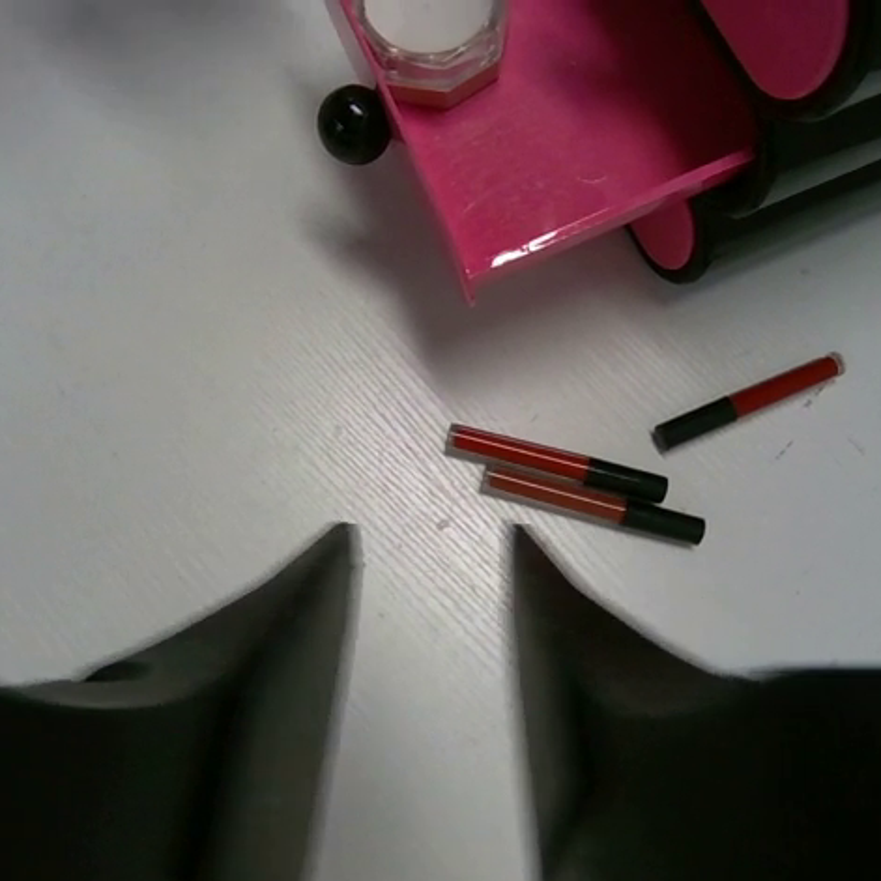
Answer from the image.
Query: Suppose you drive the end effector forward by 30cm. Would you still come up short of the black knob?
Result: No.
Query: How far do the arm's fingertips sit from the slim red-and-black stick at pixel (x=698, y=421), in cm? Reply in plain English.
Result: The distance separating the slim red-and-black stick at pixel (x=698, y=421) from the fingertips is 23.5cm.
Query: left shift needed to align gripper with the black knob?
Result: Yes.
